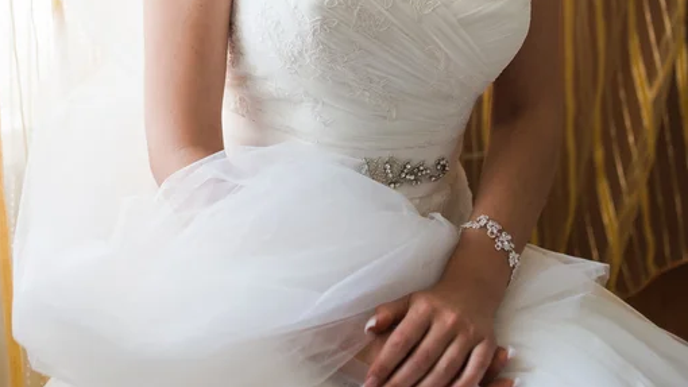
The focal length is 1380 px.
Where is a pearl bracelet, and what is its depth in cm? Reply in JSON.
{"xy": [497, 237], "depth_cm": 128.7}
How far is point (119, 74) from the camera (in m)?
1.332
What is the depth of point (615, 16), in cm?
173.2
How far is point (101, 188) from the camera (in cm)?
125.5
